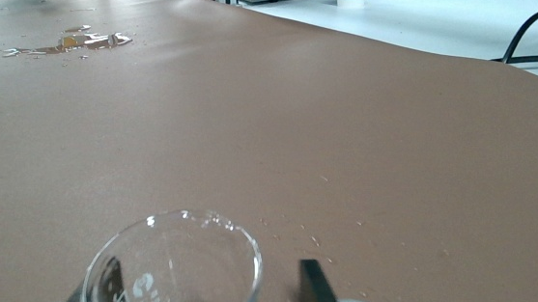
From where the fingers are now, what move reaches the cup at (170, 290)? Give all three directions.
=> 1.6 cm to the left, 0.4 cm down, 1.0 cm back
